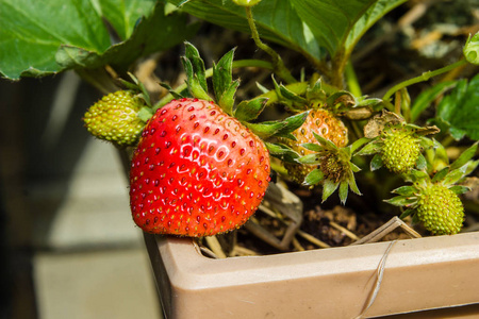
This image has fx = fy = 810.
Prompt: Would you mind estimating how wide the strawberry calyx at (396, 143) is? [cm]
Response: 1.7 cm

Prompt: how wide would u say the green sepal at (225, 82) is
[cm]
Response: 0.7 cm

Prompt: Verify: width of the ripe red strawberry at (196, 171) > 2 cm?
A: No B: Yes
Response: B

